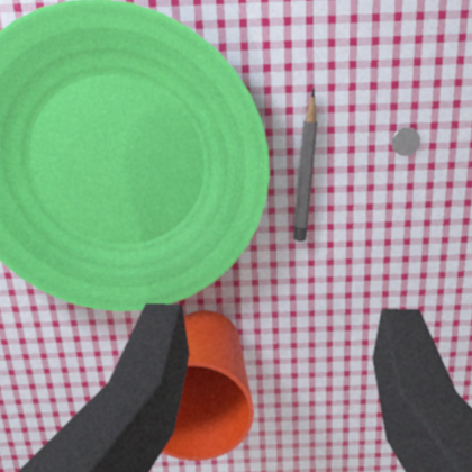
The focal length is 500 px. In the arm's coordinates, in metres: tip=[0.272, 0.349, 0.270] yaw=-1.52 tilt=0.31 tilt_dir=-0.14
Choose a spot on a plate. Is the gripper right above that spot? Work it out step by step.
Plate: pixel (108, 154)
Where the gripper would land: (260, 123)
Error right in the picture ≈ -0.114 m
Error up in the picture ≈ -0.026 m
Picture right, in the arm's axes = (cos(yaw), sin(yaw)) = (cos(-1.52), sin(-1.52)) = (0.051, -0.999)
Picture up, in the arm's axes = (-sin(yaw), cos(yaw)) = (0.999, 0.051)
Move = error right × picture right + error up × picture up = -0.114 × (0.051, -0.999) + (-0.026) × (0.999, 0.051) = (-0.032, 0.113) m
New position = tip + move = (0.272, 0.349) + (-0.032, 0.113) = (0.240, 0.462) m
Distance to move = √((-0.032)² + 0.113²) = 0.117 m
Lined up (within 0.02 m)? 0.117 ≥ 0.02, so no
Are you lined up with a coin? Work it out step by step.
Coin: pixel (406, 142)
Where the gripper would land: (260, 123)
Error right in the picture ≈ 0.110 m
Error up in the picture ≈ -0.017 m
Picture right, in the arm's axes = (cos(yaw), sin(yaw)) = (cos(-1.52), sin(-1.52)) = (0.051, -0.999)
Picture up, in the arm's axes = (-sin(yaw), cos(yaw)) = (0.999, 0.051)
Move = error right × picture right + error up × picture up = 0.110 × (0.051, -0.999) + (-0.017) × (0.999, 0.051) = (-0.011, -0.111) m
New position = tip + move = (0.272, 0.349) + (-0.011, -0.111) = (0.261, 0.238) m
Distance to move = √((-0.011)² + (-0.111)²) = 0.112 m
Lined up (within 0.02 m)? 0.112 ≥ 0.02, so no
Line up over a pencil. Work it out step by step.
Pencil: pixel (306, 171)
Where the gripper would land: (260, 123)
Error right in the picture ≈ 0.034 m
Error up in the picture ≈ -0.038 m
Picture right, in the arm's axes = (cos(yaw), sin(yaw)) = (cos(-1.52), sin(-1.52)) = (0.051, -0.999)
Picture up, in the arm's axes = (-sin(yaw), cos(yaw)) = (0.999, 0.051)
Move = error right × picture right + error up × picture up = 0.034 × (0.051, -0.999) + (-0.038) × (0.999, 0.051) = (-0.036, -0.036) m
New position = tip + move = (0.272, 0.349) + (-0.036, -0.036) = (0.236, 0.313) m
Distance to move = √((-0.036)² + (-0.036)²) = 0.051 m
Lined up before the move (within 0.02 m)? 0.051 ≥ 0.02, so no
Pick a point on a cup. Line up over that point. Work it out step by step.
Cup: pixel (211, 392)
Where the gripper would land: (260, 123)
Error right in the picture ≈ -0.040 m
Error up in the picture ≈ -0.219 m
Picture right, in the arm's axes = (cos(yaw), sin(yaw)) = (cos(-1.52), sin(-1.52)) = (0.051, -0.999)
Picture up, in the arm's axes = (-sin(yaw), cos(yaw)) = (0.999, 0.051)
Move = error right × picture right + error up × picture up = -0.040 × (0.051, -0.999) + (-0.219) × (0.999, 0.051) = (-0.221, 0.029) m
New position = tip + move = (0.272, 0.349) + (-0.221, 0.029) = (0.051, 0.378) m
Distance to move = √((-0.221)² + 0.029²) = 0.223 m
Lined up before the move (within 0.02 m)? 0.223 ≥ 0.02, so no
